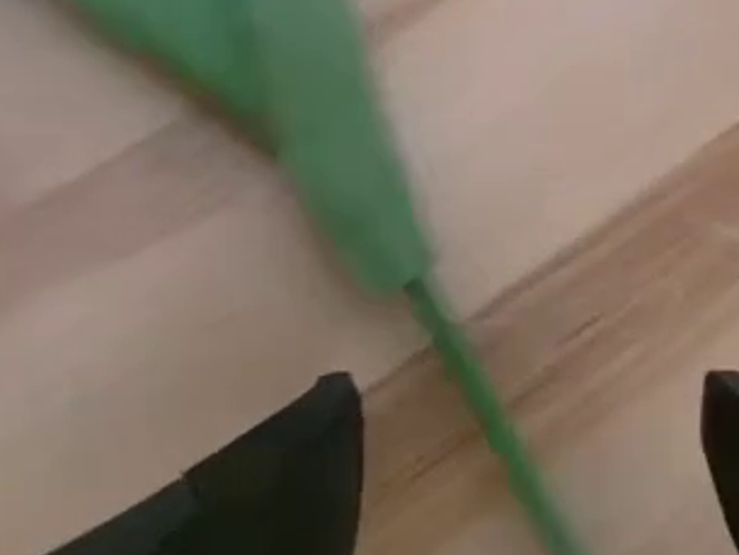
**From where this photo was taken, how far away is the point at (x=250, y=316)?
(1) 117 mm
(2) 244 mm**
1

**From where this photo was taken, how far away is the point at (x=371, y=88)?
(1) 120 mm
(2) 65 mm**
1

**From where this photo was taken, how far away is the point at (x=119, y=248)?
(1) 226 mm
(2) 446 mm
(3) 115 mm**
3

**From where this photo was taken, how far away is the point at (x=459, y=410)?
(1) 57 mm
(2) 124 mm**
2

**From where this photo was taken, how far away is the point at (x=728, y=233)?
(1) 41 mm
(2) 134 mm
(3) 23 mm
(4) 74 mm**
2

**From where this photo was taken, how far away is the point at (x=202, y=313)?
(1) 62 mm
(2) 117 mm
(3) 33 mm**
2

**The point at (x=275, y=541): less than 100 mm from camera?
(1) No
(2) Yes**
2

